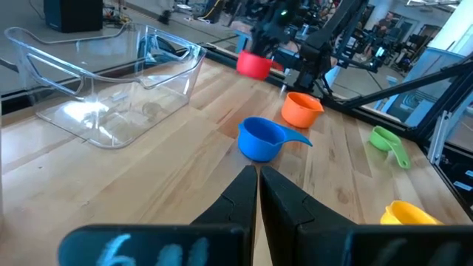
[request] Suppose a grasp at the current spot misses the yellow cup at (403, 213). Seen from the camera, which side of the yellow cup at (403, 213) did the empty grasp land on, right or left?
1) left
2) right
[reply] 1)
[request] From the wrist camera's view, on which side of the gripper, left or right, could another object sit without sharing the yellow cup at (403, 213)'s side?
1) right
2) left
[reply] 2)
[request] Would the lens need a longer focus distance for the orange cup at (303, 109) than for the yellow cup at (403, 213)?
1) yes
2) no
[reply] 1)
[request] Splitting the photo into two halves along a vertical line through the gripper, is the orange cup at (303, 109) found in the right or left part?
1) right
2) left
[reply] 1)
